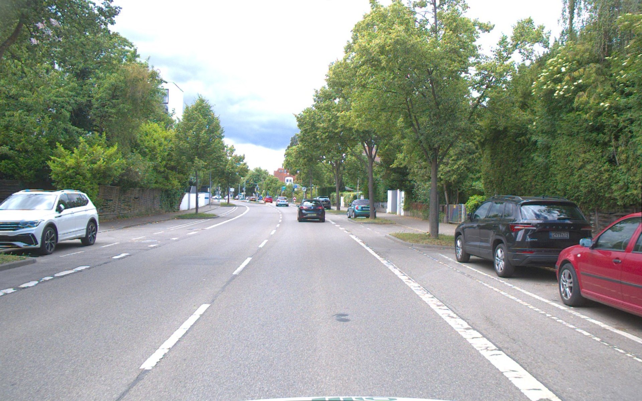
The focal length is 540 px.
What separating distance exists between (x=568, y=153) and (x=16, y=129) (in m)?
23.0

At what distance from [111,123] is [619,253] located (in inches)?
1097

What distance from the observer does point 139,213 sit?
112 feet

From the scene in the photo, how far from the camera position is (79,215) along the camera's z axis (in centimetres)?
1611

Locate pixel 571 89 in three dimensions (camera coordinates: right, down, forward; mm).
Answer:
(6706, -2800, 14756)

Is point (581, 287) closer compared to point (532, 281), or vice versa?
point (581, 287)

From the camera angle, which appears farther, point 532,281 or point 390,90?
point 390,90

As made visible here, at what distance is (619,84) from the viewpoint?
47.3ft

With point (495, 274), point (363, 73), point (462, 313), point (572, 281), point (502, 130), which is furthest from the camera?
point (502, 130)

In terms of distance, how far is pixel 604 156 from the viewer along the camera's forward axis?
13997 millimetres

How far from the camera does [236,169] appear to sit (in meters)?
79.5

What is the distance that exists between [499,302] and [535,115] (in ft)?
43.8

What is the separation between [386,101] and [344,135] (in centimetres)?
1848

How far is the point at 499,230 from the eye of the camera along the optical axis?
11.2m

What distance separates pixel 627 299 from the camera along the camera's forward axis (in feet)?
22.0

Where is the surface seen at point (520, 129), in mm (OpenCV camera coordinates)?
(7082, -2349, 19684)

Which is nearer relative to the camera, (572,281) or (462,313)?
(462,313)

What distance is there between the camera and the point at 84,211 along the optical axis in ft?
54.5

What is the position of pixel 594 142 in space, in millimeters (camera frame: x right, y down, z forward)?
(7046, -1380, 14200)

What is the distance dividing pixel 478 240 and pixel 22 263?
10266mm

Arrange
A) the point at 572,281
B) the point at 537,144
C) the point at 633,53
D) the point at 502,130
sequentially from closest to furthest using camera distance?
the point at 572,281, the point at 633,53, the point at 537,144, the point at 502,130

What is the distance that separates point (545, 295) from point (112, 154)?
22101 millimetres

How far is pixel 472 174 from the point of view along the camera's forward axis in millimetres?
31219
